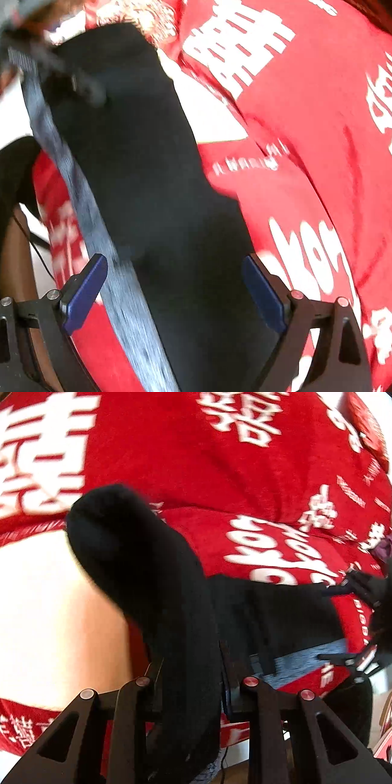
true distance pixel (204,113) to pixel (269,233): 0.307 m
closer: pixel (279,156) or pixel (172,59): pixel (279,156)
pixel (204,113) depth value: 0.416 m
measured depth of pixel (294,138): 0.366 m
